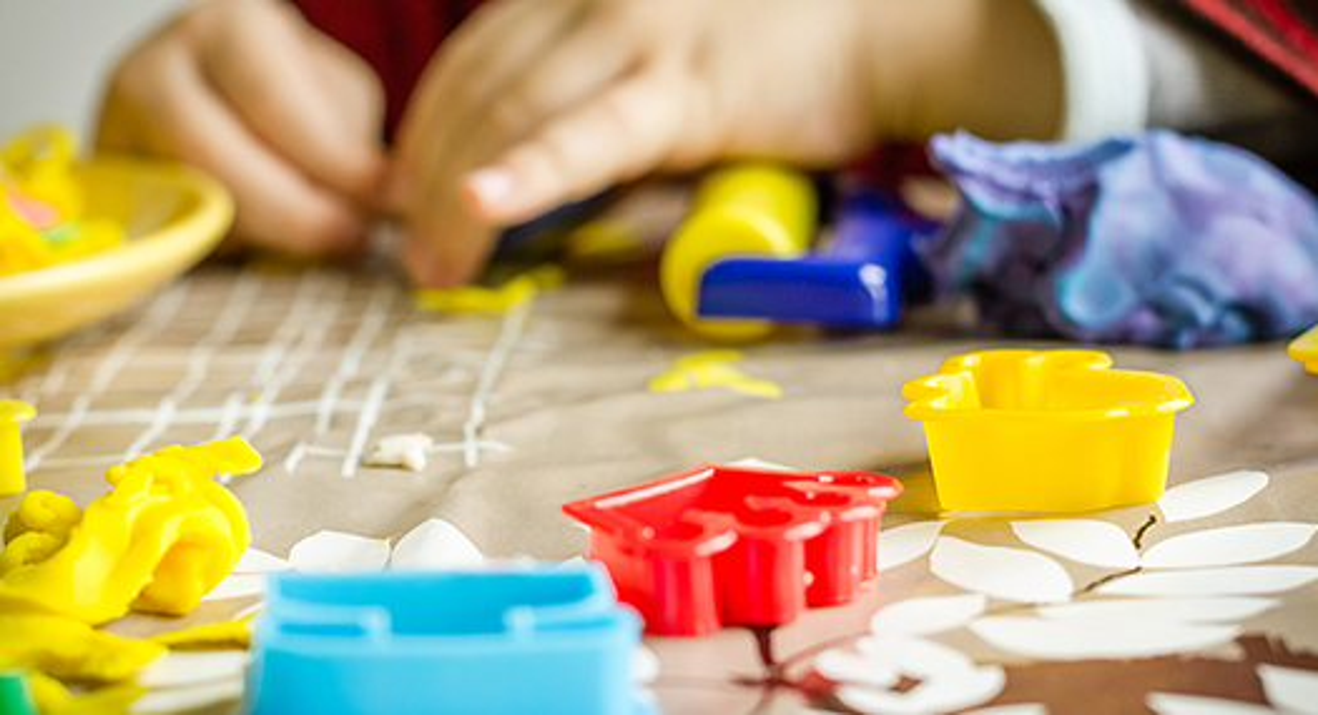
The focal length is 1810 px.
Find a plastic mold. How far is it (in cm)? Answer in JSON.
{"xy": [736, 543], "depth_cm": 27.2}
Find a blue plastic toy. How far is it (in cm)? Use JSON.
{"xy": [445, 646], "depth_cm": 22.9}
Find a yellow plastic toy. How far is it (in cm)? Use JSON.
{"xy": [1045, 430], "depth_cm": 30.0}
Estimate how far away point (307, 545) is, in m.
0.31
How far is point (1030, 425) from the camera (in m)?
0.30
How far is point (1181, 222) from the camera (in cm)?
40.8
